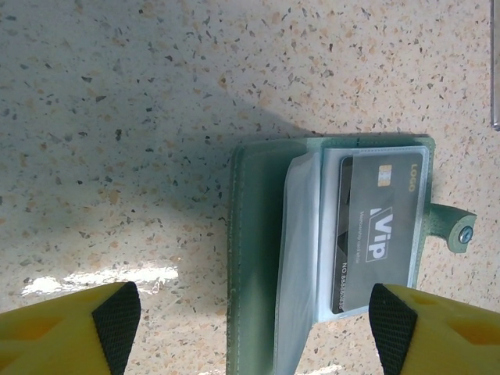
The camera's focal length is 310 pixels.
Give the horizontal offset in the image from the fingertips to the dark card marked VIP near (x=379, y=234). Round it.
=> right 7 cm
After a 20 cm push forward along its pointing axis, is the end effector still shy of the dark card marked VIP near (x=379, y=234)?
=> no
